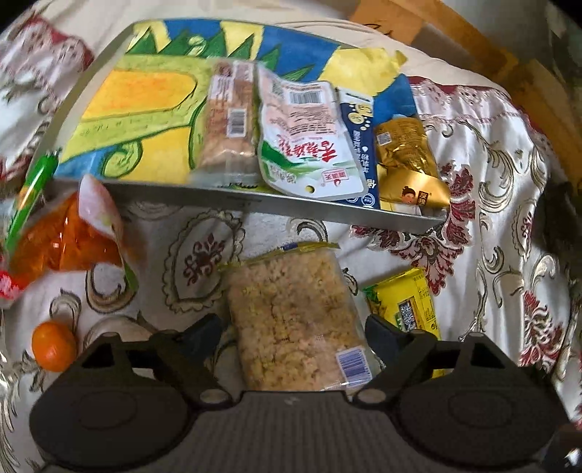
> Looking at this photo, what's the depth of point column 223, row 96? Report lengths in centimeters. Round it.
Close to 19 centimeters.
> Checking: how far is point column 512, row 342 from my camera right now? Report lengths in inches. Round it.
It's about 9 inches away.
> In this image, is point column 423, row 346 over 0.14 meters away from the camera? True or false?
False
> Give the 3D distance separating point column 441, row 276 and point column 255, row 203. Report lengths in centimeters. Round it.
I'd say 17 centimeters.
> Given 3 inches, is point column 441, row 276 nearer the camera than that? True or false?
False
